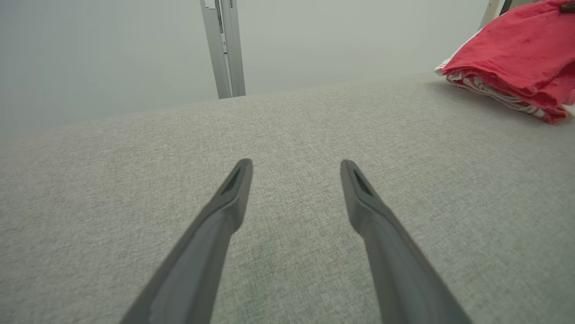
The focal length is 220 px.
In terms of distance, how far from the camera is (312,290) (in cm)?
11.0

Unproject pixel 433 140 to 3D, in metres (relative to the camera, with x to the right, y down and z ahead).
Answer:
(0.148, -0.014, 0.219)

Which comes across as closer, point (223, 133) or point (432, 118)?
point (223, 133)

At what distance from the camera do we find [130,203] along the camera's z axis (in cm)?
15.2

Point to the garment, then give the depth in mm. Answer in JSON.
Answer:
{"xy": [516, 59], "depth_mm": 284}

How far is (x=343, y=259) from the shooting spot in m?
0.122

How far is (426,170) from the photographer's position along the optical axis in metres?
0.182

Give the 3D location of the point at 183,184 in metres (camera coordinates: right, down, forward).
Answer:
(-0.079, 0.023, 0.166)

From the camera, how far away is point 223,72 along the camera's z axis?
58.8 cm

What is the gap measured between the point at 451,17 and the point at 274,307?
1.051 m

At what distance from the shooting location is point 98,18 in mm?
433

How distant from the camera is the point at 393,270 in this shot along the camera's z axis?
6.3cm

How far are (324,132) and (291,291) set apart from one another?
6.04 inches

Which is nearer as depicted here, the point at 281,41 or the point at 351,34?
the point at 281,41

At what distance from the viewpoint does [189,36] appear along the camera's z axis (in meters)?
0.513

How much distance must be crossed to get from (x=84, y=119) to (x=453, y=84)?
2.640 feet

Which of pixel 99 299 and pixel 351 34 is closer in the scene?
pixel 99 299
